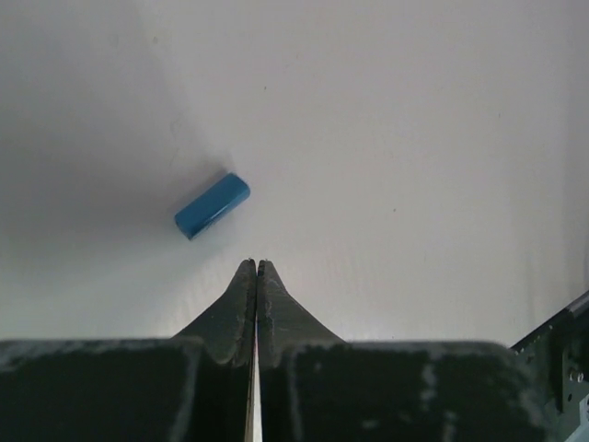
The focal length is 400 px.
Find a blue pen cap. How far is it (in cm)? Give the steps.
Position in the image: (228, 192)
Endpoints: (181, 229), (243, 181)
Apparent size = √((243 - 181)² + (229 - 181)²) = 78 px
Actual size ≈ 3.1 cm
Distance from the camera = focal length × actual size / apparent size = 400 × 3.1 / 78 = 15.9 cm
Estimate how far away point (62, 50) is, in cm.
12.9
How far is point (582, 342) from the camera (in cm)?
33.1
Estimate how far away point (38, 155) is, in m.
0.130
